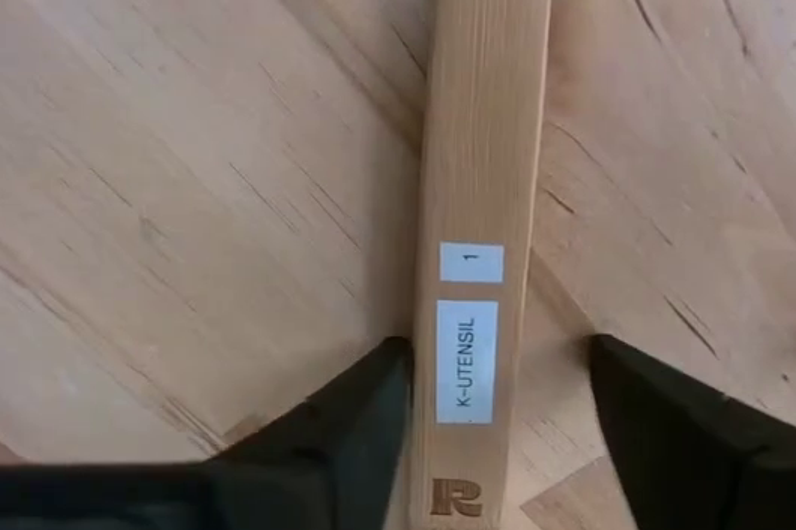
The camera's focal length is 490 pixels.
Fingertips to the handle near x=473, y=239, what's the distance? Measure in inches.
1.3
